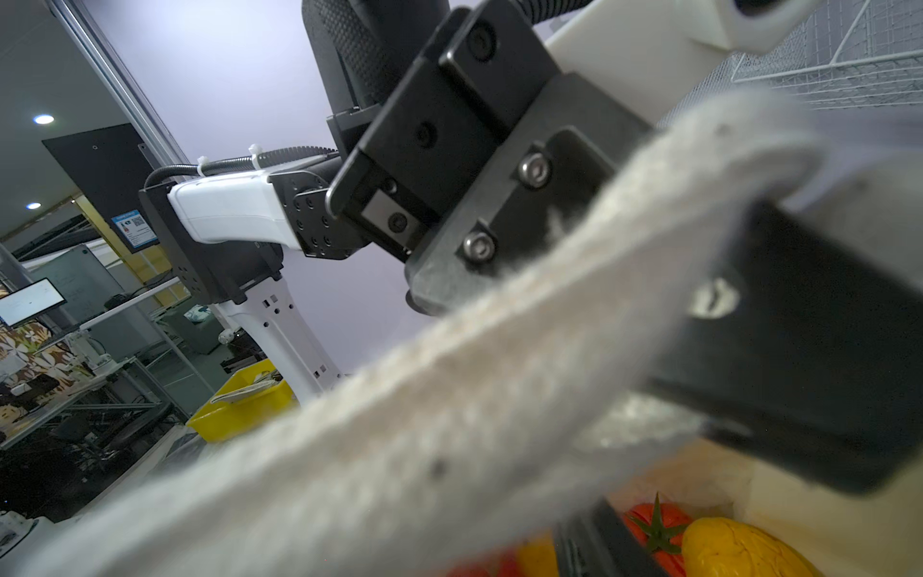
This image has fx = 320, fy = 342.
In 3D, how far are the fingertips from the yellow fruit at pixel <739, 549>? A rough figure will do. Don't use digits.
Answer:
Nine inches.
